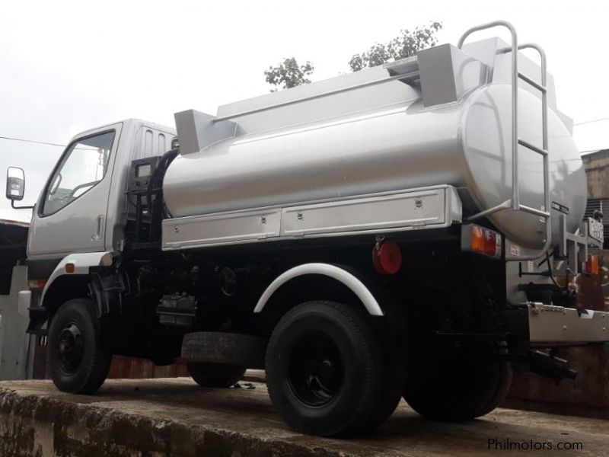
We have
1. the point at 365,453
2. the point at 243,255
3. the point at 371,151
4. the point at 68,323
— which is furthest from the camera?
the point at 68,323

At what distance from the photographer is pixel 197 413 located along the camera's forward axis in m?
4.92

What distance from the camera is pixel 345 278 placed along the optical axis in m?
4.11

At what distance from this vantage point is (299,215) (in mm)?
4484

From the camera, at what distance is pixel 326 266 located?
4.23 meters

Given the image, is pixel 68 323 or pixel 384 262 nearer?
pixel 384 262

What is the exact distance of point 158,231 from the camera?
5.79 metres

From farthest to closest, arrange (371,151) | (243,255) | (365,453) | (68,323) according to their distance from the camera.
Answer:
(68,323), (243,255), (371,151), (365,453)

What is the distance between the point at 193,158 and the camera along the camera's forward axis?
5352 mm

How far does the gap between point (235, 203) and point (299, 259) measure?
61 centimetres

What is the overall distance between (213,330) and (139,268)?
999 millimetres

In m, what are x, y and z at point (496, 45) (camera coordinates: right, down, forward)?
(1.26, -1.20, 4.50)

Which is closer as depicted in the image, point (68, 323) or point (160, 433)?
point (160, 433)

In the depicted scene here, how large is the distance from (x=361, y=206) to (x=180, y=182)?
68.6 inches

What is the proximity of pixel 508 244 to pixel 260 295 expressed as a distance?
6.23 feet

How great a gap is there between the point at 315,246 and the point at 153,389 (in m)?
3.09

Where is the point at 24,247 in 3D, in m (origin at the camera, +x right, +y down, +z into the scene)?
(-5.98, 0.41, 14.70)

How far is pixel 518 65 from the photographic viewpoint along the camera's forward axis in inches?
183

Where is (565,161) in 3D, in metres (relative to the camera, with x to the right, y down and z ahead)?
(1.84, -0.47, 4.83)

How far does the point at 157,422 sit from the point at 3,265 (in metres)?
12.3

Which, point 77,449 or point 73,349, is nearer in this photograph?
point 77,449

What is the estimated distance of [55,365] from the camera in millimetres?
6207

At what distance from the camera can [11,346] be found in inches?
588
